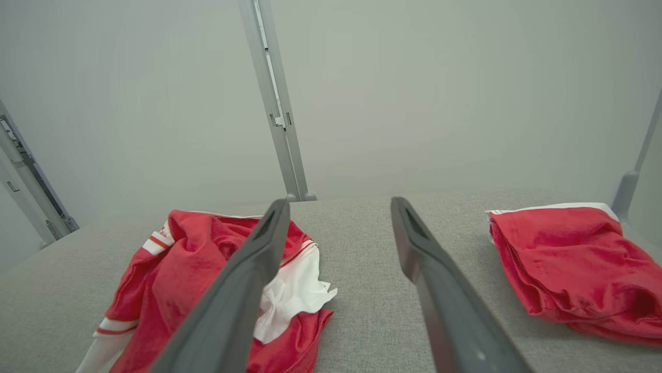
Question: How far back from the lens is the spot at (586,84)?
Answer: ~611 mm

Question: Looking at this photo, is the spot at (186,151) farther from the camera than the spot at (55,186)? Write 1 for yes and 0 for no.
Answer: 0

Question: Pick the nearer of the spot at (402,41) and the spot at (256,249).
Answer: The spot at (256,249)

